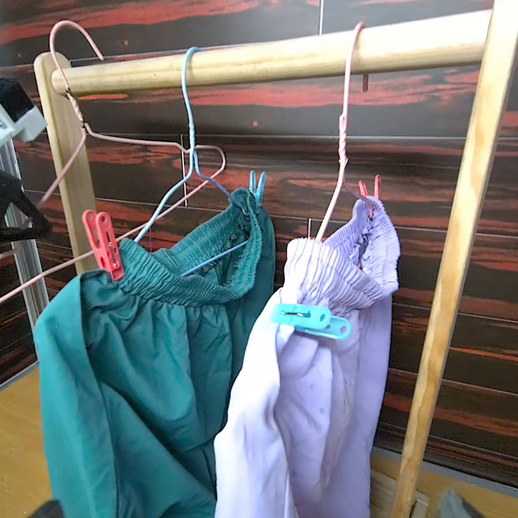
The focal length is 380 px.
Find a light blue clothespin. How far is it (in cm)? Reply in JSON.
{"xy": [316, 321], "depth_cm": 21.9}
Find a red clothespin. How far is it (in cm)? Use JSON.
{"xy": [98, 223], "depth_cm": 29.9}
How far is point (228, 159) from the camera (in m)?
0.62
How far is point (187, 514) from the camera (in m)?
0.44
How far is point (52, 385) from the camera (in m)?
0.29
